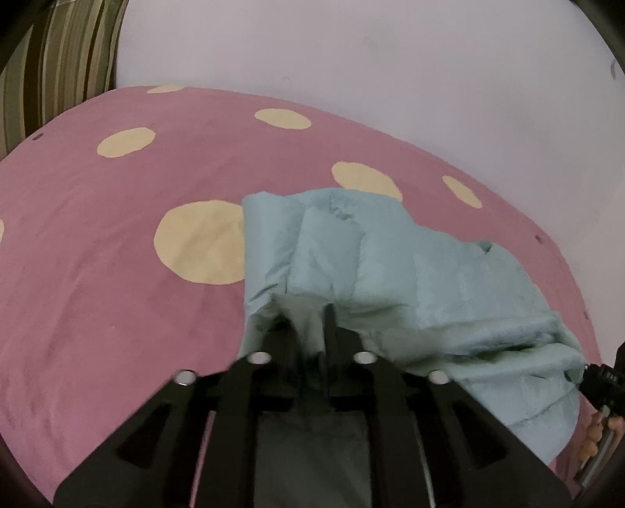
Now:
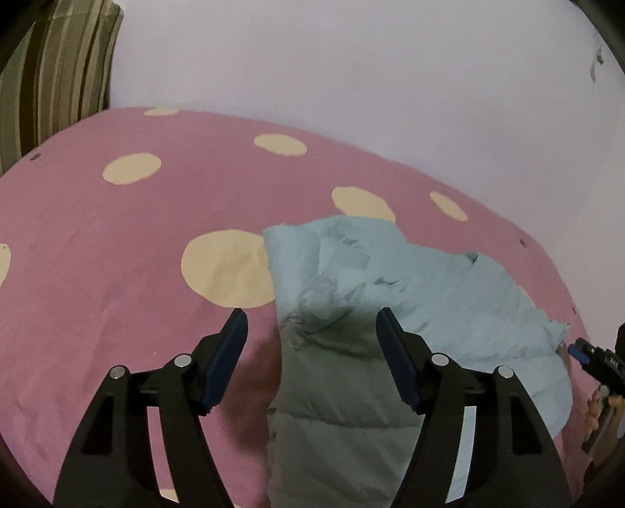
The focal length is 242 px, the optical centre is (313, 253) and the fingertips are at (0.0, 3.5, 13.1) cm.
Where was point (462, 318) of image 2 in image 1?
[472, 313]
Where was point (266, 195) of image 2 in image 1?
[259, 166]
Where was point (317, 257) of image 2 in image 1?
[299, 227]
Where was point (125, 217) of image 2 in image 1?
[110, 187]
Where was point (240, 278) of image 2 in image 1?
[214, 249]
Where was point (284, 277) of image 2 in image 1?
[256, 248]
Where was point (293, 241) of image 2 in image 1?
[274, 209]
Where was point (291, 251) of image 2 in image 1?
[270, 219]
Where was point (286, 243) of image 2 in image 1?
[265, 211]
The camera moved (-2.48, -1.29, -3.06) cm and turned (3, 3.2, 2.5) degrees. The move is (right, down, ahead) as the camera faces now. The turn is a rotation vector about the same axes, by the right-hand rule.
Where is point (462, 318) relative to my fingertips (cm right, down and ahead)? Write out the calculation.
In image 1: (472, 313)
Lens distortion: too large to triangulate
Depth by eye: about 23.0 cm
Right of the camera: about 16.9 cm
Down from the camera: about 7.3 cm
From the fingertips = (right, down, depth) - fingertips = (16.9, 7.3, 23.0) - (0.0, 3.5, 13.1) = (16.9, 3.8, 9.9) cm
Would closing now pinch that exact spot? no
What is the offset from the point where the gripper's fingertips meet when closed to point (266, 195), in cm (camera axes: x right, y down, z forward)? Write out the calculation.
In image 1: (259, 166)
Lens distortion: too large to triangulate
Depth by eye: about 31.2 cm
Right of the camera: about -6.3 cm
Down from the camera: about -7.8 cm
From the fingertips = (right, down, depth) - fingertips = (-6.3, -7.8, 31.2) - (0.0, 3.5, 13.1) = (-6.3, -11.3, 18.1) cm
Would closing now pinch that exact spot? no
